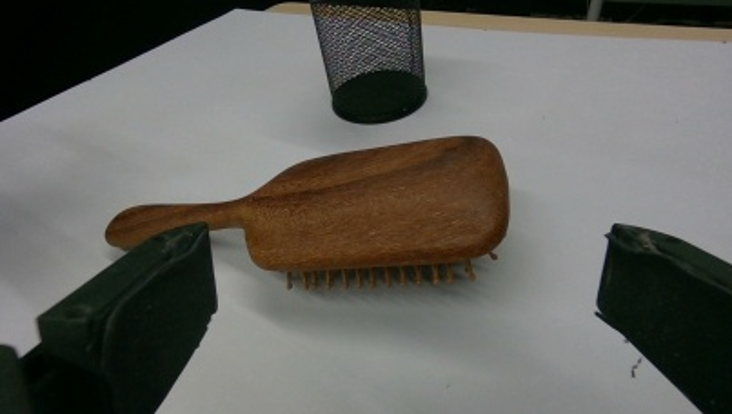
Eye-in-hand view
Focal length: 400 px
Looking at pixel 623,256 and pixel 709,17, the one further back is pixel 709,17.
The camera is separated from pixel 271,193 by 209mm.
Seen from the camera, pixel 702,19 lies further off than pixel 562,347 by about 1331mm.
